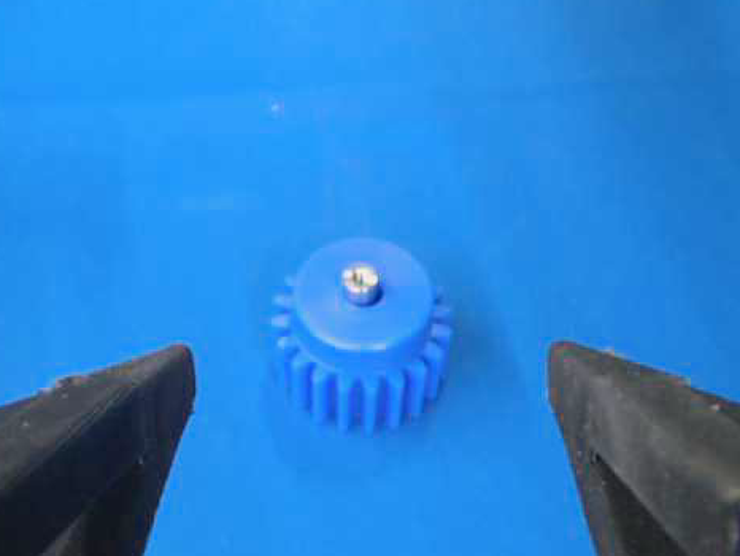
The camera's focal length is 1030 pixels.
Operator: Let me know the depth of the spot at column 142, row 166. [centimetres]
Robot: The depth is 44.6 cm.
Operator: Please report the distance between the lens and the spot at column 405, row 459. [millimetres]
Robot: About 363 mm.
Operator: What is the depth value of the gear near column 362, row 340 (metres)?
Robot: Looks like 0.342 m.
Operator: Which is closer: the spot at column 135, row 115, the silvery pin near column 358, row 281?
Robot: Closer: the silvery pin near column 358, row 281
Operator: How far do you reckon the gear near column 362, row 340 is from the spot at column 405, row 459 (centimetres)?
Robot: I get 5.1 cm.
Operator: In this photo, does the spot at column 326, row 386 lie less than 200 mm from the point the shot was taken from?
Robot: No
